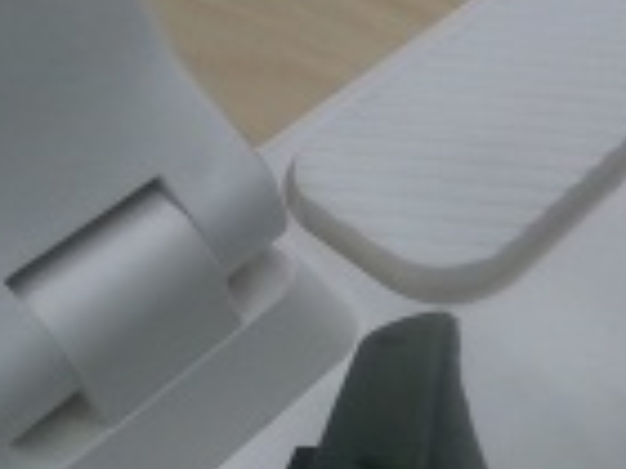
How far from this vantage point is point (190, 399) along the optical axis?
0.111 metres

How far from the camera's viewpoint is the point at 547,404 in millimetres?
113

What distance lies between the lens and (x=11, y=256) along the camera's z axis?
0.098 m

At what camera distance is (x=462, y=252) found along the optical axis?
4.98 inches

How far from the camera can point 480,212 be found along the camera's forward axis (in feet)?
0.428

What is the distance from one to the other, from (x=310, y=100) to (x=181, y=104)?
0.083 m

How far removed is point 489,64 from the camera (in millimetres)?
151

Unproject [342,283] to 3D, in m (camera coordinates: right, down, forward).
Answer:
(0.004, 0.007, 0.131)

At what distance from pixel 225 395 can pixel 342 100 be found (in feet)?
0.193

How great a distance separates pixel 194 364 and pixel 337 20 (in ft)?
0.363

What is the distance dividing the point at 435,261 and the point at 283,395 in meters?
0.026

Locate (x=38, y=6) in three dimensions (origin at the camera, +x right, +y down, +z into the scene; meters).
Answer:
(-0.024, -0.020, 0.096)

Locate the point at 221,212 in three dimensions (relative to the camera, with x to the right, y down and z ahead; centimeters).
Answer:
(-0.9, -0.2, 10.6)

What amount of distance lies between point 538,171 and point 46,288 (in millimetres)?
68

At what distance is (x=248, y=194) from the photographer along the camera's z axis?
10.7cm

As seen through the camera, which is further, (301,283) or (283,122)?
(283,122)

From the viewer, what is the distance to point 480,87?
147mm

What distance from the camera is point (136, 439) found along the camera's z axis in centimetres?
10.8
